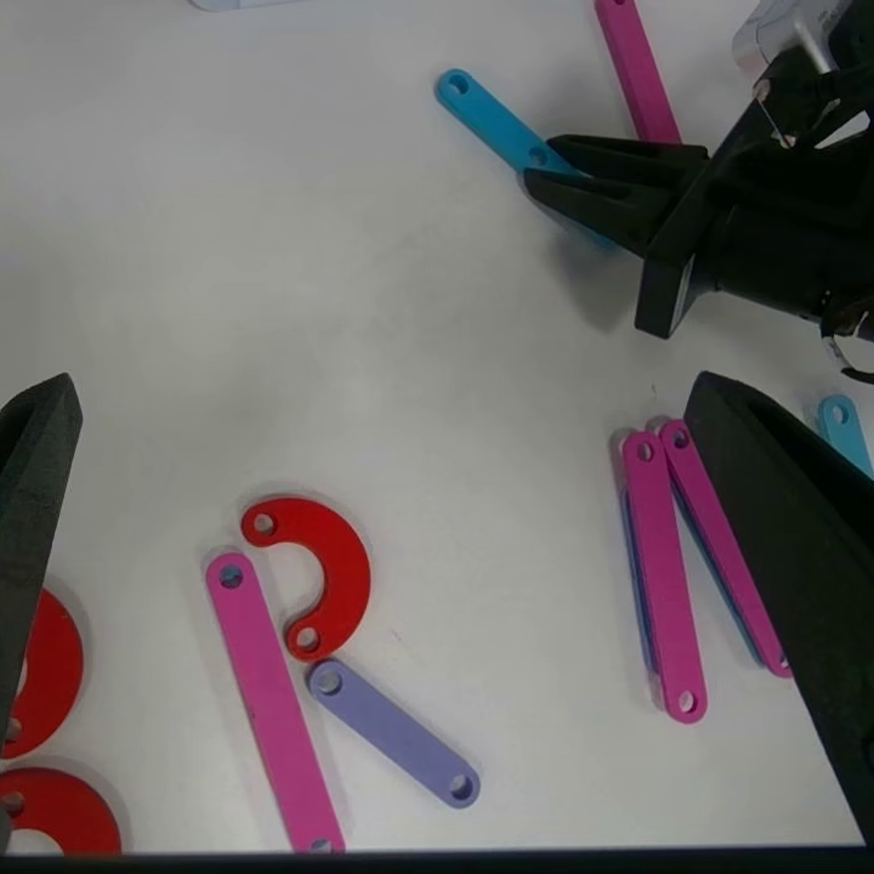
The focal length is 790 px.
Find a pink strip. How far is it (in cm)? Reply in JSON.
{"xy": [652, 511], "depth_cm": 35.7}
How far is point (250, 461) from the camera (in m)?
0.336
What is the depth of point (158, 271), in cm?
34.3
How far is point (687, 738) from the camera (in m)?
0.353
